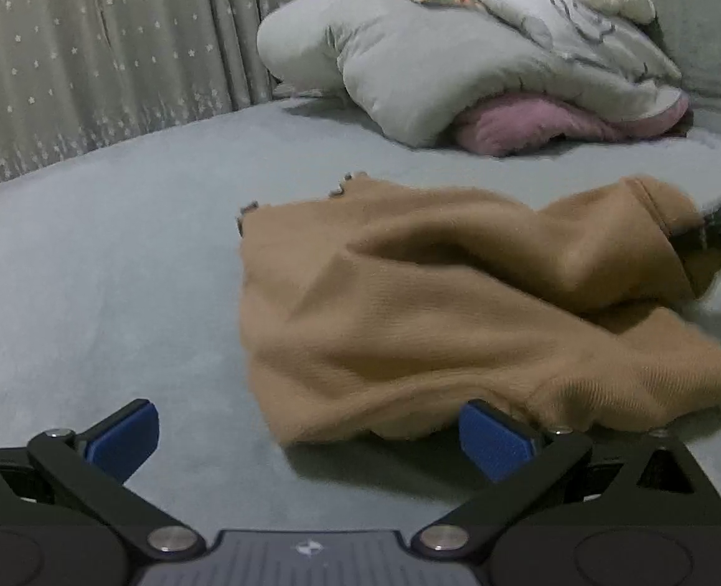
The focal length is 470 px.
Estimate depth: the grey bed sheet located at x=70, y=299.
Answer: Around 42.3 cm.
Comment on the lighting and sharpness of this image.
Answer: The lighting is rather dim, and the image is slightly soft and grainy.
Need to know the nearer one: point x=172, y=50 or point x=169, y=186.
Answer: Point x=169, y=186 is in front.
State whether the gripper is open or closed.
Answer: It is open.
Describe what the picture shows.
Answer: A gripper with blue finger pads is over a bed with a grey sheet, where a tan ribbed cloth lies crumpled, with bundled bedding and a star-patterned grey curtain behind it.
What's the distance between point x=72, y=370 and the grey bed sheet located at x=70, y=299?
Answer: approx 14.5 cm
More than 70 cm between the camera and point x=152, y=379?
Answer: nope
